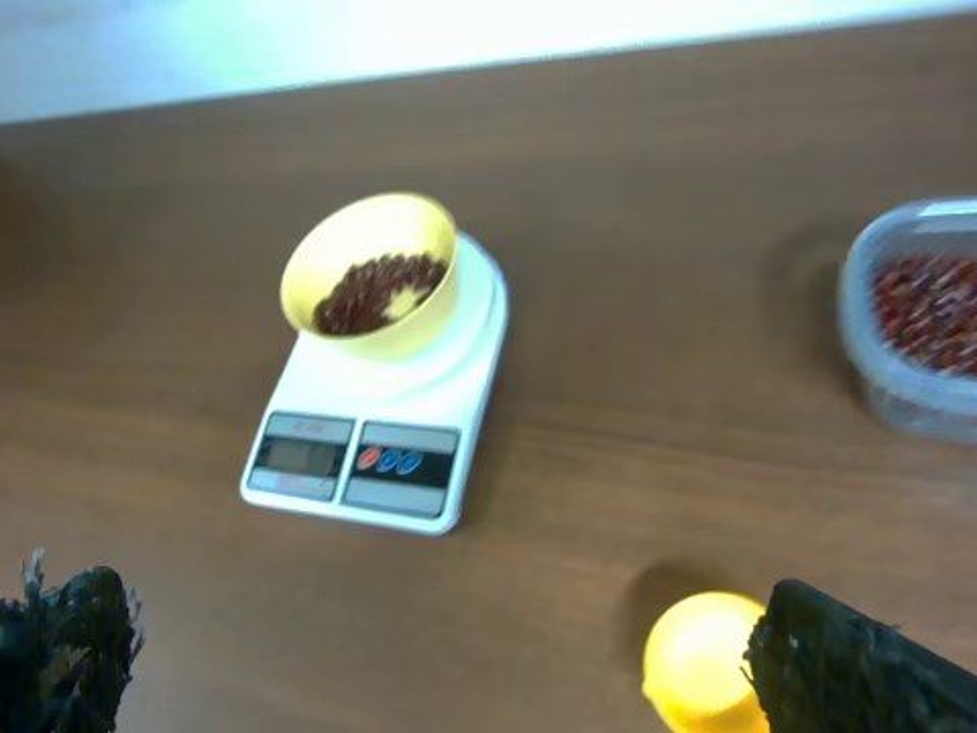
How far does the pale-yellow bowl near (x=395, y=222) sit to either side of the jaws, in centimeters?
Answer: 4.1 centimeters left, roughly.
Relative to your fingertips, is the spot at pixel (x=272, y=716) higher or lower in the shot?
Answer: The spot at pixel (x=272, y=716) is lower in the shot.
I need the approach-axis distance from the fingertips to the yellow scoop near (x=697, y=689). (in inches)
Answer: 5.1 inches from the fingertips.
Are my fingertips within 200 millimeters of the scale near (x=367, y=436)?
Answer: No.
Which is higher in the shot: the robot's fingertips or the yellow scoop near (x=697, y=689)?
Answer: In the shot, the robot's fingertips appear higher than the yellow scoop near (x=697, y=689).
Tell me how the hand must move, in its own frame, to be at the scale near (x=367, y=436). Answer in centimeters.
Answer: It's 5.5 centimeters left, 14.6 centimeters down and 29.5 centimeters forward.
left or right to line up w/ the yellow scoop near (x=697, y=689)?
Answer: I'm going with right.
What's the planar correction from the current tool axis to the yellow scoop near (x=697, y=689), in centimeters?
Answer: Go 10.6 centimeters right and 17.4 centimeters down.
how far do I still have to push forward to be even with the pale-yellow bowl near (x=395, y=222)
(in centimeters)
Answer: 38.6 centimeters along the approach axis.
